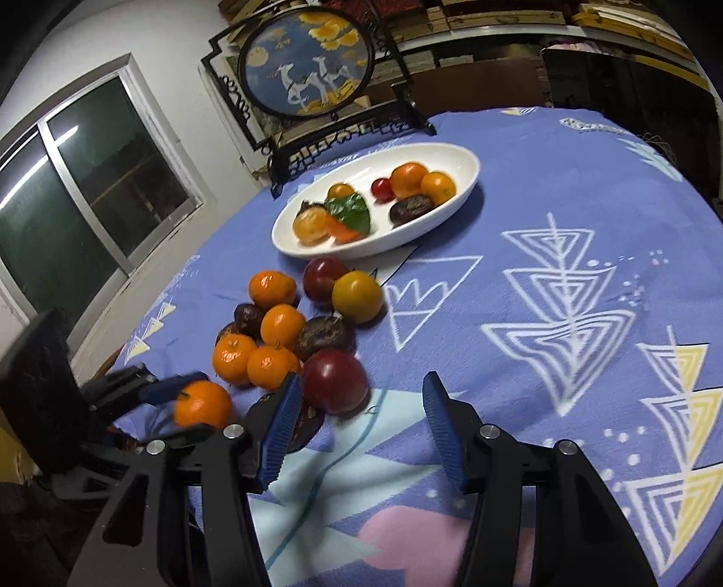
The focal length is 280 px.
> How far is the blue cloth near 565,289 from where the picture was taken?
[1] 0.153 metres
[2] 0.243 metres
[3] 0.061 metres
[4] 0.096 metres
[1] 0.153 metres
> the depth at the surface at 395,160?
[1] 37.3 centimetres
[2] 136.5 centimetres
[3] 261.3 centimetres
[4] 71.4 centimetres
[1] 37.3 centimetres
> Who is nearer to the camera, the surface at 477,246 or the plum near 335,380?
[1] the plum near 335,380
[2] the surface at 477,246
[1] the plum near 335,380
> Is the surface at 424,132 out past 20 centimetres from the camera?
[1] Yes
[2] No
[1] Yes
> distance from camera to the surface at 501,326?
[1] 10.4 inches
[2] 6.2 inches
[2] 6.2 inches
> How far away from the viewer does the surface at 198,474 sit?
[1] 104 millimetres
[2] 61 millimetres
[2] 61 millimetres
